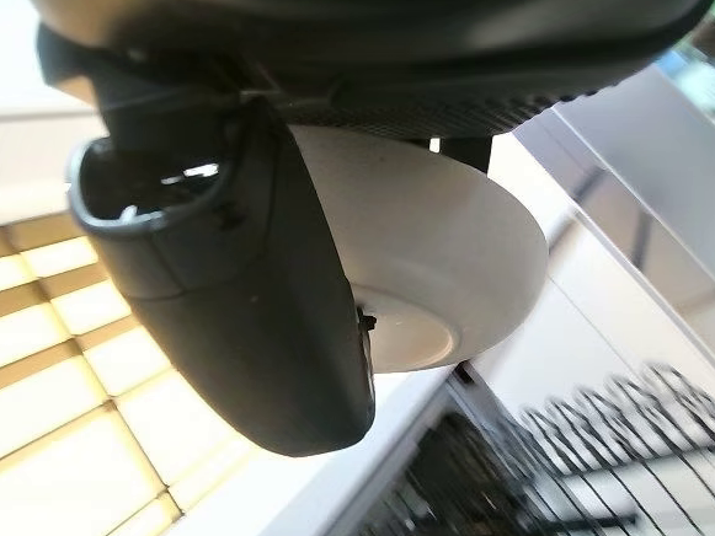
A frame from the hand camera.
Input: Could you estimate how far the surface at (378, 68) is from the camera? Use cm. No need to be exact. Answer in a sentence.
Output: The surface at (378, 68) sits 5 centimetres from the camera.
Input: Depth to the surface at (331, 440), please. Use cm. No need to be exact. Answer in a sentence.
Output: In this image, the depth of the surface at (331, 440) is roughly 9 centimetres.
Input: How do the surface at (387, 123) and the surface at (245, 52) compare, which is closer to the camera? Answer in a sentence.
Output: Measured from the camera, the closer of the surface at (387, 123) and the surface at (245, 52) is the surface at (245, 52).
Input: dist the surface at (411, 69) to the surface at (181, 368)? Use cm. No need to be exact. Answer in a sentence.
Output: A string stretched from the surface at (411, 69) to the surface at (181, 368) would measure 6 centimetres.
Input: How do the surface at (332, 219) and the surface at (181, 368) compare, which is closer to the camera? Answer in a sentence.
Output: Between the surface at (181, 368) and the surface at (332, 219), the nearer to the camera turns out to be the surface at (181, 368).
